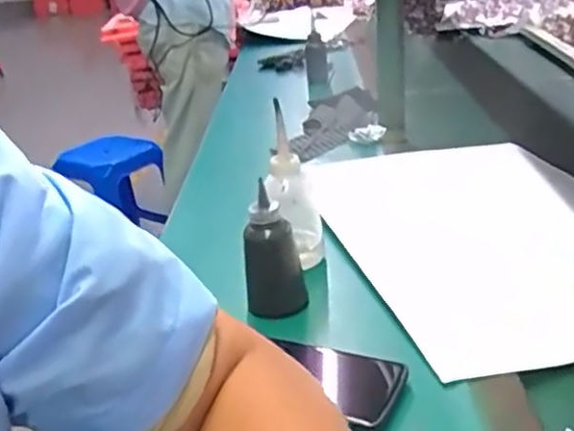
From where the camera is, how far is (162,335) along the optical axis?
310mm

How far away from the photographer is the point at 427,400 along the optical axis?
0.528 meters

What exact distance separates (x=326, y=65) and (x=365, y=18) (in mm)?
783

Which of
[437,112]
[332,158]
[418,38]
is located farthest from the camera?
[418,38]

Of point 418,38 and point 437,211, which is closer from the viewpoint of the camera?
point 437,211

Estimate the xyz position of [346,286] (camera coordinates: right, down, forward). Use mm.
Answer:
(60, 72, 683)

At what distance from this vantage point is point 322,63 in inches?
60.81

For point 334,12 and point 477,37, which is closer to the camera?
point 477,37

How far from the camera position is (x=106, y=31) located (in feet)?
7.898

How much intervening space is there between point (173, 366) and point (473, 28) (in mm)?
1790

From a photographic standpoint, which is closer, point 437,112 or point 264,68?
point 437,112

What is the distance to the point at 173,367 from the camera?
313 mm

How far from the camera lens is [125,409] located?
0.300 m

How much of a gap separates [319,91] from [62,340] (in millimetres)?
1281

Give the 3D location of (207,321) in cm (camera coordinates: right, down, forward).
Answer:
(-4.0, 5.4, 33.7)

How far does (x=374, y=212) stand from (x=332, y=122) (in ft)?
0.588

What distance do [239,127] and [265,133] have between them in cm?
9.2

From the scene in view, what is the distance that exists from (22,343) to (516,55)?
159.7 cm

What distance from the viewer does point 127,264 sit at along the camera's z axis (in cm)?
30.2

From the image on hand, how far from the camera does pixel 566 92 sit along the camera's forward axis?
1414 mm

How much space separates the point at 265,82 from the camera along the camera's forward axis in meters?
1.616

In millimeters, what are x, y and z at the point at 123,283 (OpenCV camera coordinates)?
(-73, 30, 299)

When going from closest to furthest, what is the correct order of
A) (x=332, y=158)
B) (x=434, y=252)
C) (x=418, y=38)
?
1. (x=434, y=252)
2. (x=332, y=158)
3. (x=418, y=38)
